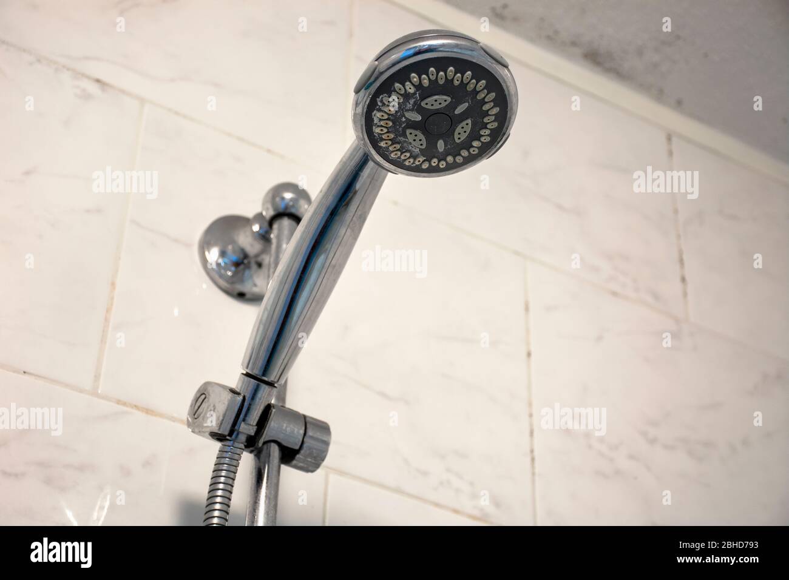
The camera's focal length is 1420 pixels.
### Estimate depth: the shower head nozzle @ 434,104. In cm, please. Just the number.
67.4

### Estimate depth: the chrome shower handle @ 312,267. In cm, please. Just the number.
73.8

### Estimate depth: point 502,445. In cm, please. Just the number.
99.7

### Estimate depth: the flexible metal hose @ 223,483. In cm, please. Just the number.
73.0

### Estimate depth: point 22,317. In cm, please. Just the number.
84.4

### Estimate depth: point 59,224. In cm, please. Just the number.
88.4

